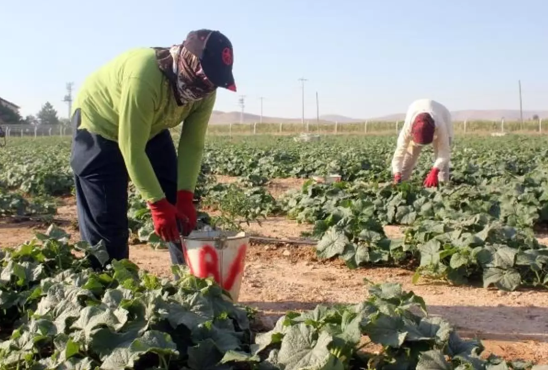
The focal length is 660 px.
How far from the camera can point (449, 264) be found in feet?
15.5

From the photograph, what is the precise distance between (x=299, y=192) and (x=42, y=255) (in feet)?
14.5

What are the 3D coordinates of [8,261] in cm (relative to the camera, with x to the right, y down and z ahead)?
(-154, 45, 380)

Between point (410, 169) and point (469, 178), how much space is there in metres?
2.29

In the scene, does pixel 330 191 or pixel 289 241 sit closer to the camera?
pixel 289 241

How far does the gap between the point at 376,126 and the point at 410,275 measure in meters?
45.6

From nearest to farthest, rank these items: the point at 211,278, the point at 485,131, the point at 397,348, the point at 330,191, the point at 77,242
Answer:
the point at 397,348 < the point at 211,278 < the point at 77,242 < the point at 330,191 < the point at 485,131

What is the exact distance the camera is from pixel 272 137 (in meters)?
38.8

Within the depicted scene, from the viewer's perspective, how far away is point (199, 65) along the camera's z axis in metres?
3.37

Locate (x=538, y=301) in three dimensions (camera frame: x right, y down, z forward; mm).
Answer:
(1727, 763, 4287)

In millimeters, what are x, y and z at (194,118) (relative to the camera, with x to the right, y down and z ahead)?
(-489, -411, 4042)

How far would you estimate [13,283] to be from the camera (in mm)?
3685

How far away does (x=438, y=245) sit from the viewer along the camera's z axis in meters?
4.78

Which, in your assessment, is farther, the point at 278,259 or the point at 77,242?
the point at 278,259

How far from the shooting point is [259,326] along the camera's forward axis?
3606 millimetres

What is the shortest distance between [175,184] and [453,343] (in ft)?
7.29

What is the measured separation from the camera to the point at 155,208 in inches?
145

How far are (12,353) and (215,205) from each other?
17.4 ft

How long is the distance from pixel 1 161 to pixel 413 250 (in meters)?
14.3

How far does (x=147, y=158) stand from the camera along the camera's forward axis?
3.66 m

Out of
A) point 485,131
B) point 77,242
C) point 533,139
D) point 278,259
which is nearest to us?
point 77,242

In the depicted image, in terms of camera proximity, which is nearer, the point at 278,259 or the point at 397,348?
the point at 397,348

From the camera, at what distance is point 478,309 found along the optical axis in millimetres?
4165
